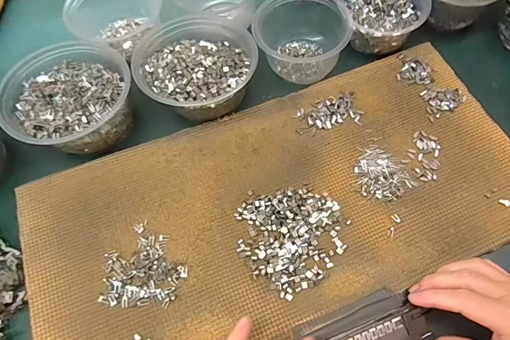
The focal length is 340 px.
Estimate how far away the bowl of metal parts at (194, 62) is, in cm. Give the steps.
Opposite edges: (130, 65), (257, 65)
Physical span ≈ 15.3 cm
Span in pixels = 257 - 130 = 127 px
Distance = focal length × physical span / span in pixels = 340 × 15.3 / 127 = 41.0 cm
